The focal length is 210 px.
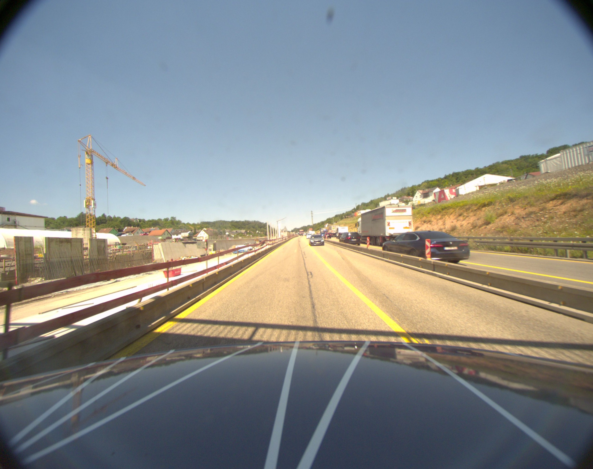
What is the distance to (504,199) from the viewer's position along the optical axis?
2042cm

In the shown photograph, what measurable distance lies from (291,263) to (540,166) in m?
42.0

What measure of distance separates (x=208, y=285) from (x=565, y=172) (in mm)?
38897

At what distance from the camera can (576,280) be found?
6.12 metres

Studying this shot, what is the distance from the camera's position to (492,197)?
23.1m

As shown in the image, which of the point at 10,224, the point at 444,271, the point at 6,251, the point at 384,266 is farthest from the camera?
the point at 10,224

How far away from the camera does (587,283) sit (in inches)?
228

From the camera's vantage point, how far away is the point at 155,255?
41.8 metres

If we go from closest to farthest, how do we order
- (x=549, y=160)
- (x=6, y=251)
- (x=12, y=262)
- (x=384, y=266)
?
(x=384, y=266) → (x=12, y=262) → (x=549, y=160) → (x=6, y=251)

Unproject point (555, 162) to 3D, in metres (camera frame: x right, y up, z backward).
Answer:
(35.67, 10.33, -28.80)

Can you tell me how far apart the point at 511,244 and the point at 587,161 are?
26.2m

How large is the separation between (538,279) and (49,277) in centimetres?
4060

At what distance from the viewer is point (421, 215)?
113 ft

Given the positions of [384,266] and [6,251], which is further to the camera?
[6,251]

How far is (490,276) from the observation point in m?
7.07

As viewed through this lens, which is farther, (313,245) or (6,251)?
(6,251)

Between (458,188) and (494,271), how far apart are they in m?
46.6

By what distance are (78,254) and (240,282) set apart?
110 feet

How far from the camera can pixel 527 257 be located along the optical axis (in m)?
10.3

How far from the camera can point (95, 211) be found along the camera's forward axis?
44977mm

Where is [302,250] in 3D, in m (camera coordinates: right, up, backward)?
(0.53, -1.36, -21.29)

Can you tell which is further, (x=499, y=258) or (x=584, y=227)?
(x=584, y=227)

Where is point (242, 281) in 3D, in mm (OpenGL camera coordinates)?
(-2061, -1672, -7751)
